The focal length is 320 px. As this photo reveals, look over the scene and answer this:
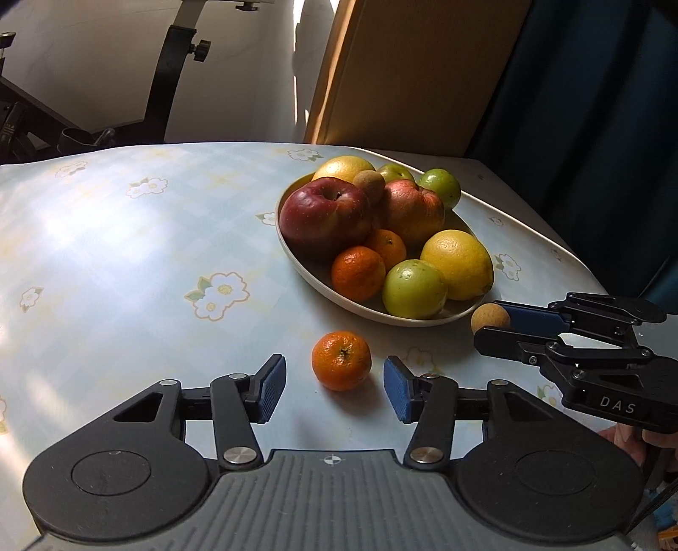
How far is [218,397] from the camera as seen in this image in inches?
3.37

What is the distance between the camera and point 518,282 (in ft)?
1.033

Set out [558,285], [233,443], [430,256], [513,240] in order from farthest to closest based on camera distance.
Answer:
[513,240], [558,285], [430,256], [233,443]

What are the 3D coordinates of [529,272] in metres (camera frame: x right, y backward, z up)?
(0.240, -0.339, 0.018)

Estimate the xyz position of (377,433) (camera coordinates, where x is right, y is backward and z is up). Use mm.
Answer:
(25, -175, -89)

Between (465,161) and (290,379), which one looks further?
(465,161)

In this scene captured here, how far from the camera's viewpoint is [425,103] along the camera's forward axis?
44.8 centimetres

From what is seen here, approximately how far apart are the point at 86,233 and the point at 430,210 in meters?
0.302

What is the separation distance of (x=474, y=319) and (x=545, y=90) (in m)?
0.541

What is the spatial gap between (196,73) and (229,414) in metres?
1.009

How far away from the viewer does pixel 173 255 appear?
225 millimetres

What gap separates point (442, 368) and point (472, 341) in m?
0.045

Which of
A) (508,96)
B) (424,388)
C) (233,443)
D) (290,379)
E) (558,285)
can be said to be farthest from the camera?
(508,96)

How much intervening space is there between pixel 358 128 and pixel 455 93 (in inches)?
7.55

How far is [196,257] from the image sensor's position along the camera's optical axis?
0.230 m

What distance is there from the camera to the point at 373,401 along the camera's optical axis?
18.9cm

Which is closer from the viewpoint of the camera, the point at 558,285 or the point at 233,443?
the point at 233,443

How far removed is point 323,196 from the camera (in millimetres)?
221

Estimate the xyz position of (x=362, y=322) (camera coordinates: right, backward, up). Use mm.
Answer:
(20, -229, -26)

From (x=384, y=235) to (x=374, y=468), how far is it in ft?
0.668

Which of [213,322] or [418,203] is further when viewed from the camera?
[418,203]

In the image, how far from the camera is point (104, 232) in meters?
0.221

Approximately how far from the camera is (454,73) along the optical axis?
41.1cm
